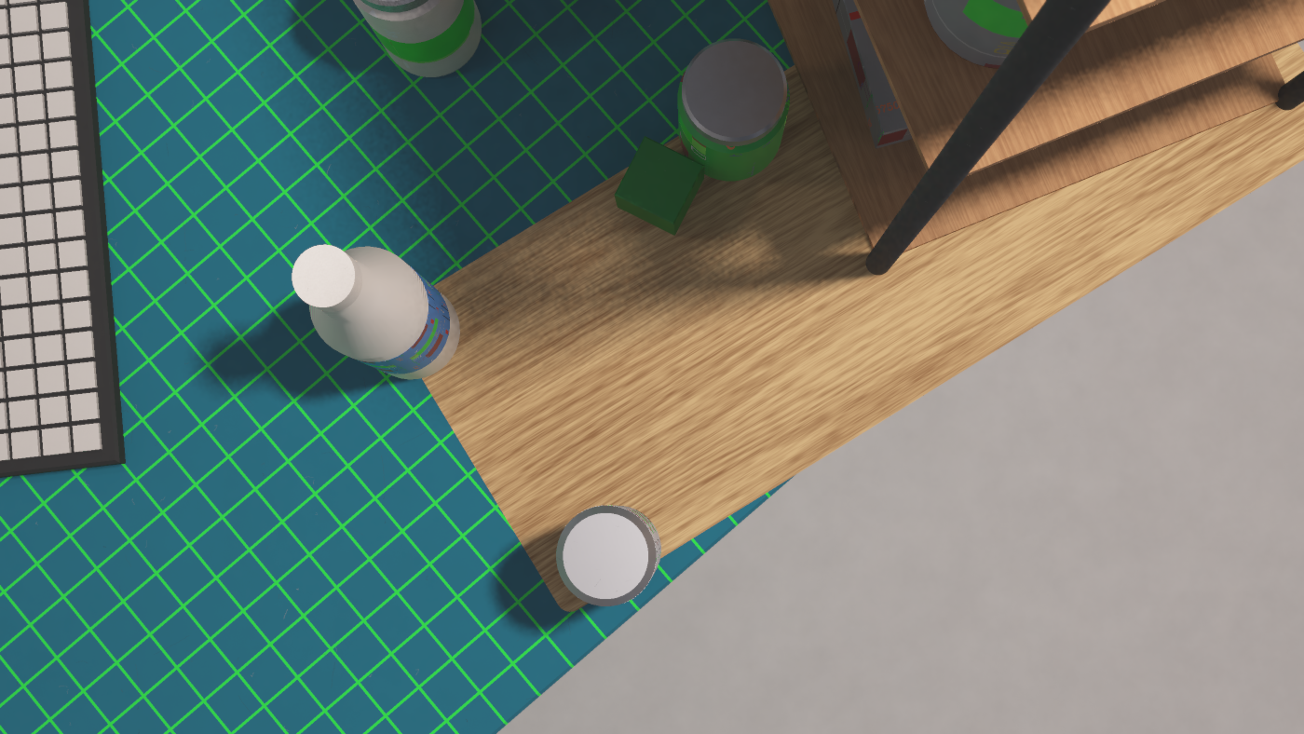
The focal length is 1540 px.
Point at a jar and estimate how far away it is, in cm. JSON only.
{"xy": [732, 108], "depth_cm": 86.3}
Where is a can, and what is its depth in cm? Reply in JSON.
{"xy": [608, 554], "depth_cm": 80.9}
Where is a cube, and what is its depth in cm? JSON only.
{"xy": [659, 185], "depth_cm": 92.2}
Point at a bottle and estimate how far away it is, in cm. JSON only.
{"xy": [377, 309], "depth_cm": 78.3}
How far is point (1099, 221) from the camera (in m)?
0.953
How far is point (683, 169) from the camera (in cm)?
92.2
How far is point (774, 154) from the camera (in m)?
0.943
